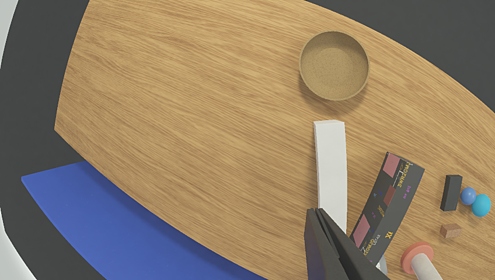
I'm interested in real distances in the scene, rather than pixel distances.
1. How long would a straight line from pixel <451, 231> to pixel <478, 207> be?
Roughly 90 mm
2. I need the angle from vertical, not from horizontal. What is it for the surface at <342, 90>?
Roughly 54°
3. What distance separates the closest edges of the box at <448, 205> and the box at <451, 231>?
Roughly 45 mm
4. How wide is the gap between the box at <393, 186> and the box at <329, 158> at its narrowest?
Roughly 37 mm
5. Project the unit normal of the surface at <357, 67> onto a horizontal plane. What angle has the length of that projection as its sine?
Roughly 35°
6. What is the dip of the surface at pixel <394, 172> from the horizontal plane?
Roughly 90°
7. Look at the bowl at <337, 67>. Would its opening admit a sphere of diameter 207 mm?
Nope
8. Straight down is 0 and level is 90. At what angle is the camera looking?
Roughly 16°
